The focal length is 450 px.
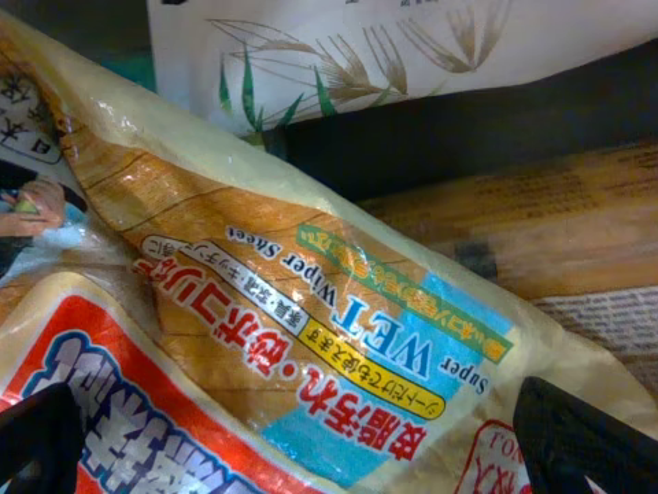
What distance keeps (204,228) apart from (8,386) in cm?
5.1

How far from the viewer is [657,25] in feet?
0.311

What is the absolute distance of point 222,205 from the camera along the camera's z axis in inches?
3.66

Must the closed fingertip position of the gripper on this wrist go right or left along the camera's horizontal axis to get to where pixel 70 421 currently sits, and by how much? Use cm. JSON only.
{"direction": "left", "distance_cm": 4.7}

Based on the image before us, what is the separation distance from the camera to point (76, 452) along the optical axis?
9.2 cm

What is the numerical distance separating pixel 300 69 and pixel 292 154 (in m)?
0.037

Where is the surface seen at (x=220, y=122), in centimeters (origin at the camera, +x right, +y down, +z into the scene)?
(-2.6, -2.9, 10.4)

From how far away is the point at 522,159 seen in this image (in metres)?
0.136

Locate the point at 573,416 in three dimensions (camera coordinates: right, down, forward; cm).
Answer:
(4.2, 2.9, 7.9)

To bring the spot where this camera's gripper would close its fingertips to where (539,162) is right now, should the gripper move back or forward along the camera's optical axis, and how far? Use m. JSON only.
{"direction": "forward", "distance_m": 0.036}

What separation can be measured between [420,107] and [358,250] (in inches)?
2.28

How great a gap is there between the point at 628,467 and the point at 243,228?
7.6 cm

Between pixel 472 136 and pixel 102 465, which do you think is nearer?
pixel 102 465

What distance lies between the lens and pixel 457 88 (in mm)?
100

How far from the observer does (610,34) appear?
94 millimetres

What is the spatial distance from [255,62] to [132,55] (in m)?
0.045

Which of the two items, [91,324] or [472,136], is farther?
[472,136]

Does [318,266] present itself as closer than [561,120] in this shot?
Yes

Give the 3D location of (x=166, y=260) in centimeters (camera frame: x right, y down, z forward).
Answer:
(-3.5, 0.3, 9.4)

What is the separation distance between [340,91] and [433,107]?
0.141 feet

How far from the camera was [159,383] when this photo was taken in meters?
0.089

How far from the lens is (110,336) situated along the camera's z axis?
8.8 centimetres

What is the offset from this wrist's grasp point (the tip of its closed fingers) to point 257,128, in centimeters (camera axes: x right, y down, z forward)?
(-1.0, -6.2, 0.9)

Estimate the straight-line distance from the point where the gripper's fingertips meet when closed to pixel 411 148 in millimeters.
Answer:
80

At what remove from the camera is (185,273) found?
9.3 centimetres
